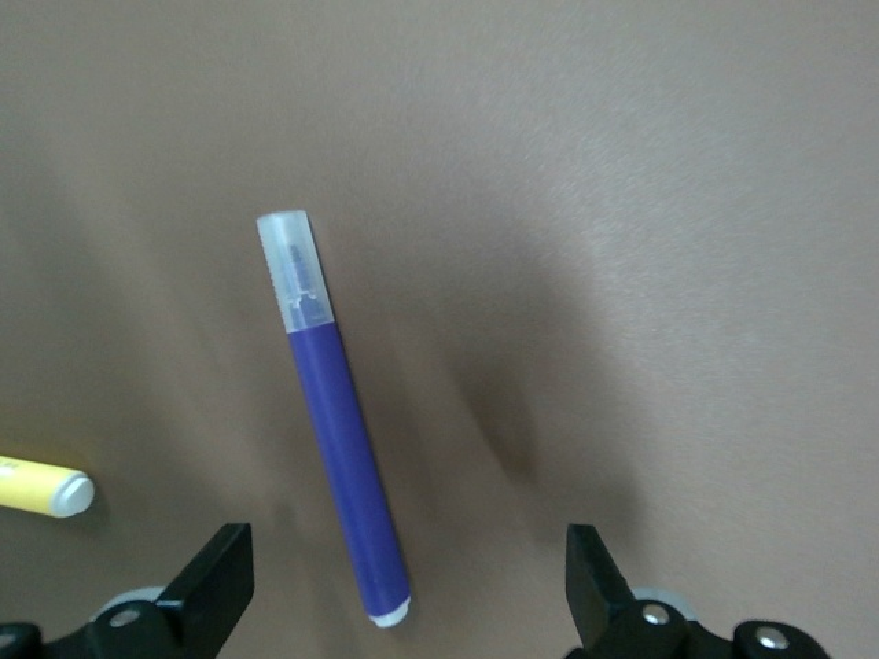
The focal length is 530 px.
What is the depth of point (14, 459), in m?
0.188
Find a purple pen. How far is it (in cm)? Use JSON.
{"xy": [339, 440], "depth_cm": 16.5}
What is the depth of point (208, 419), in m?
0.181
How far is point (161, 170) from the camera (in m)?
0.172
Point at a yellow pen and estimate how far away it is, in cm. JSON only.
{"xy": [43, 489], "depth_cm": 17.9}
